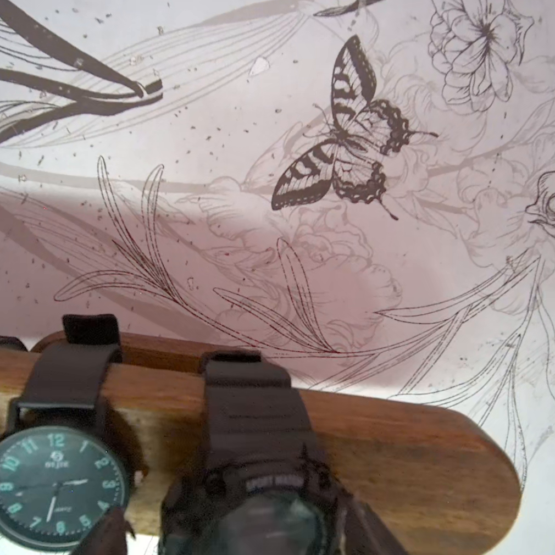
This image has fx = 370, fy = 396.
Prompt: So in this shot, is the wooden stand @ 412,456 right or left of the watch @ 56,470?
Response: right

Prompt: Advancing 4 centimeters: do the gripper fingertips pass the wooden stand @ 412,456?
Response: Yep.

